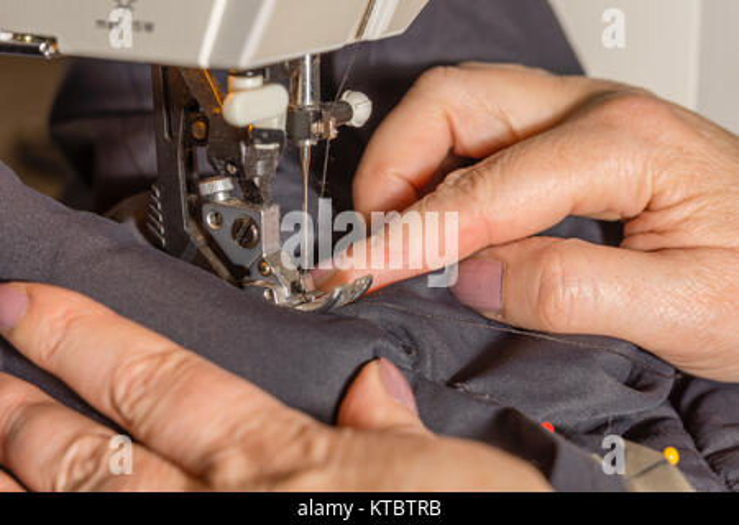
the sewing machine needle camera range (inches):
11.0
